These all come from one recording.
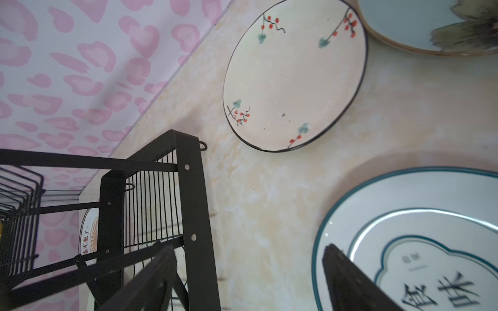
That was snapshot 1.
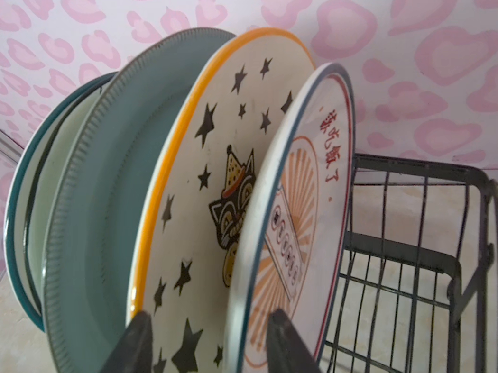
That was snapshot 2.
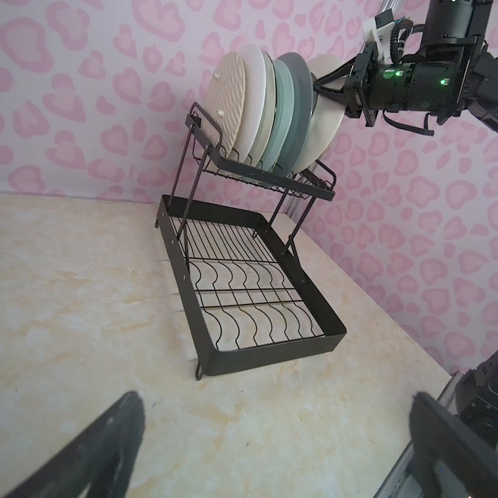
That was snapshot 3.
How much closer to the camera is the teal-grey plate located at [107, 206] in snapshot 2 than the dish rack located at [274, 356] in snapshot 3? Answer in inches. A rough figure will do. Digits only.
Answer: 12
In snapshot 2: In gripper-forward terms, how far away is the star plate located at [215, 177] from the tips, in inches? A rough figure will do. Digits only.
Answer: 2
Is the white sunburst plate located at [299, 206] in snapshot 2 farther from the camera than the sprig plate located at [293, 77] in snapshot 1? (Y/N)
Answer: N
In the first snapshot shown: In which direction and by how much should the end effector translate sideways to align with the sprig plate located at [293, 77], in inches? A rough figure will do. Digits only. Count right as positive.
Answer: 3
